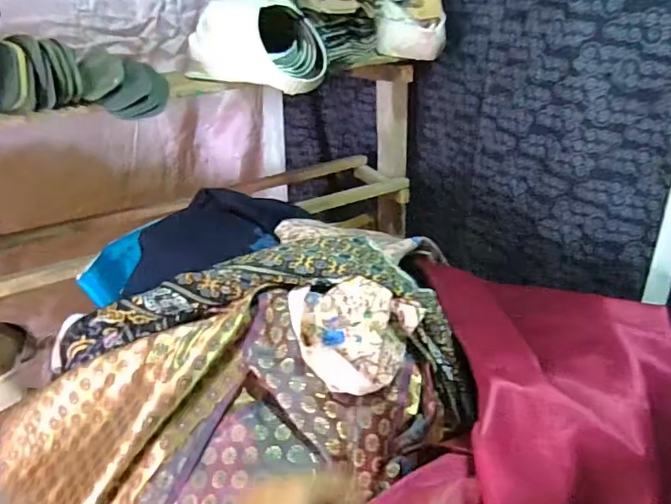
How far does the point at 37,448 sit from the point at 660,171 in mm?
858

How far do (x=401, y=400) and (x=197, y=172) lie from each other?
0.929 metres

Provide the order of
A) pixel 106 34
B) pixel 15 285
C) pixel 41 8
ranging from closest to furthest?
pixel 15 285, pixel 41 8, pixel 106 34

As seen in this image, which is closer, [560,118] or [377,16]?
[560,118]

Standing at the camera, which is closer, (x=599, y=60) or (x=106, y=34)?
(x=599, y=60)

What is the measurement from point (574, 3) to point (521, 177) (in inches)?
10.34

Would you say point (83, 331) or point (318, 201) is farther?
point (318, 201)

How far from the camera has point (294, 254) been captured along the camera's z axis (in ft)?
1.827

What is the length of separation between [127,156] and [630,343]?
3.486 feet

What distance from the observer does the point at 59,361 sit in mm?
637

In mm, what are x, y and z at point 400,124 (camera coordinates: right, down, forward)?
(135, -265, 1016)

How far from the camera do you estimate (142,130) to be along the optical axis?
1.140 metres

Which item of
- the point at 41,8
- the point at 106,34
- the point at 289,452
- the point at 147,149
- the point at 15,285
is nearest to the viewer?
the point at 289,452

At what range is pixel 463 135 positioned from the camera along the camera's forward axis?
36.57 inches

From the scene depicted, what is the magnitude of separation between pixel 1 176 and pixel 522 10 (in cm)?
106.3

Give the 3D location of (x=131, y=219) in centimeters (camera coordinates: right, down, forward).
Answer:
(-38.5, -6.2, 92.0)

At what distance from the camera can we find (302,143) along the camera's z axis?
1.333m

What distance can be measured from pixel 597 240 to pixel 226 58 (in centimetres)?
62.2

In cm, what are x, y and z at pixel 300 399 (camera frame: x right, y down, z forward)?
(-3.5, 14.6, 48.5)

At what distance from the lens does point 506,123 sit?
0.808 metres

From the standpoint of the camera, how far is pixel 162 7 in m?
1.093

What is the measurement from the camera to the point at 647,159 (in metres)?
0.662

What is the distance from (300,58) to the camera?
2.421 ft
